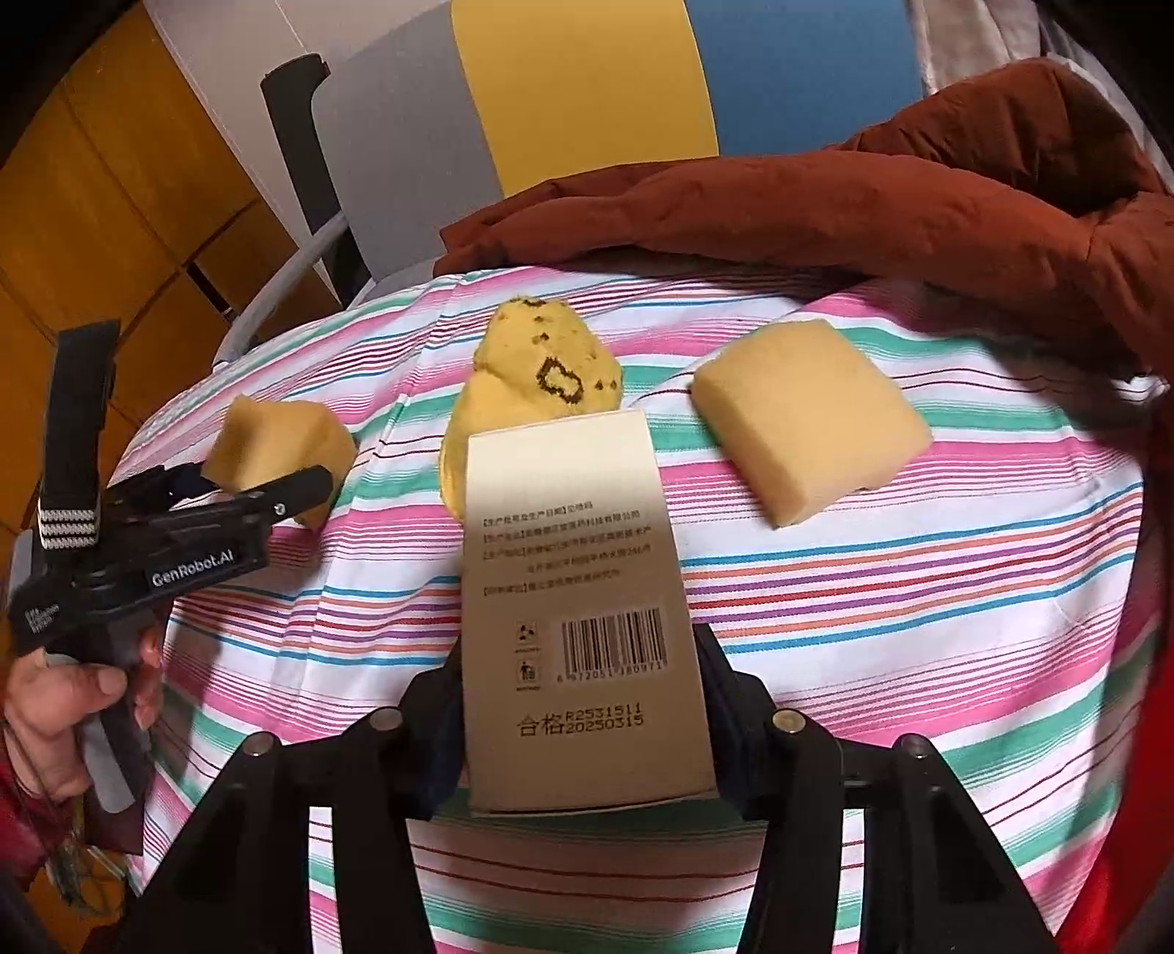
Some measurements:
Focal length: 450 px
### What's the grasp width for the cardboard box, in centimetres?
around 4.8 centimetres

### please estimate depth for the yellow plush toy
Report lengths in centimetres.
around 12.5 centimetres

